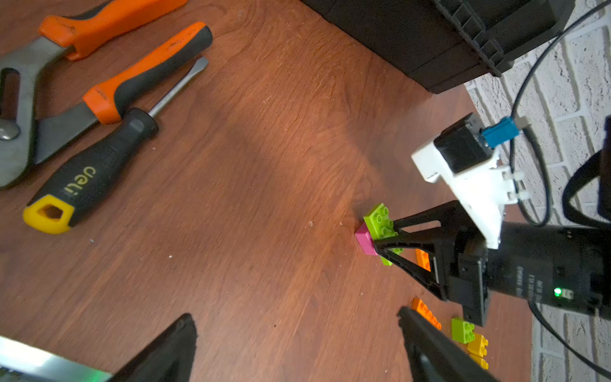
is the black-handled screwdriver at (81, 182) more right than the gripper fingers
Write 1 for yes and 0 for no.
0

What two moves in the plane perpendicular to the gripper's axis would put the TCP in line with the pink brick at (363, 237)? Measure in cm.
7.8 centimetres right, 7.3 centimetres down

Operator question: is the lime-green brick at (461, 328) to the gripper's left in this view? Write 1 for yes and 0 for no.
0

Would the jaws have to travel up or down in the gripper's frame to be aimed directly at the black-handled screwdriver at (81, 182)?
up

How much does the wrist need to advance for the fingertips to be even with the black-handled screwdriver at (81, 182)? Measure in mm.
50 millimetres

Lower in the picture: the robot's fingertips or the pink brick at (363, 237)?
the robot's fingertips

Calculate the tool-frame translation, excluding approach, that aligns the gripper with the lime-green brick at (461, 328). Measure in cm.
27.3 centimetres right, 26.1 centimetres down

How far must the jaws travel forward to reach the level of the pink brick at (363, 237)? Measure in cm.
15.1 centimetres

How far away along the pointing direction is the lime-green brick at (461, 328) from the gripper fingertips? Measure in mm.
166 millimetres

